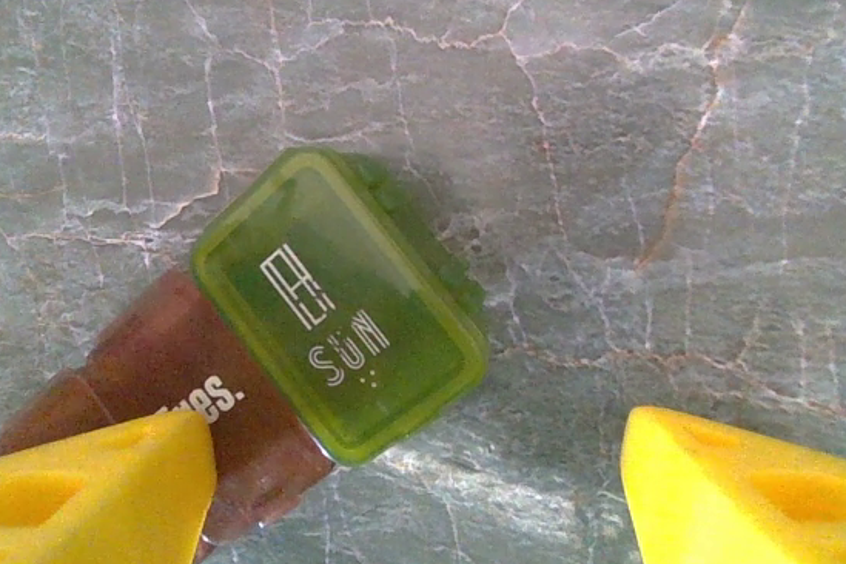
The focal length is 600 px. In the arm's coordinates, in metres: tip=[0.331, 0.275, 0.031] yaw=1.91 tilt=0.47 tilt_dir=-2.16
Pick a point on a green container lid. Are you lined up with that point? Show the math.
Green container lid: at (341, 292)
Where the gripper would land: (416, 435)
Error right in the picture ≈ -0.007 m
Error up in the picture ≈ 0.025 m
Picture right, in the arm's axes = (cos(yaw), sin(yaw)) = (cos(1.91), sin(1.91)) = (-0.333, 0.943)
Picture up, in the arm's axes = (-sin(yaw), cos(yaw)) = (-0.943, -0.333)
Move = error right * picture right + error up * picture up = -0.007 * (-0.333, 0.943) + 0.025 * (-0.943, -0.333) = (-0.021, -0.015) m
New position = tip + move = (0.331, 0.275) + (-0.021, -0.015) = (0.310, 0.260) m
Length of the move = sqrt((-0.021)^2 + (-0.015)^2) = 0.026 m
Lined up (within 0.02 m)? 0.026 >= 0.02, so no
